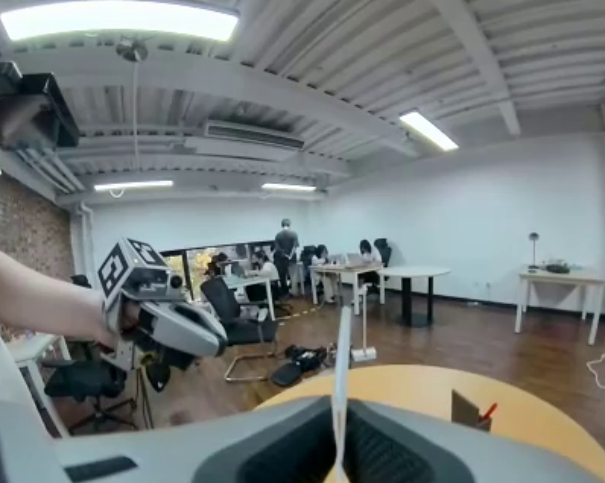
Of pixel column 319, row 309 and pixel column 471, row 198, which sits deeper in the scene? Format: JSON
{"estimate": "pixel column 319, row 309"}

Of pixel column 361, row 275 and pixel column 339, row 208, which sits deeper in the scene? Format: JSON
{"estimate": "pixel column 339, row 208"}

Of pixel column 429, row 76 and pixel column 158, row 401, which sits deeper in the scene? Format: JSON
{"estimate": "pixel column 429, row 76"}

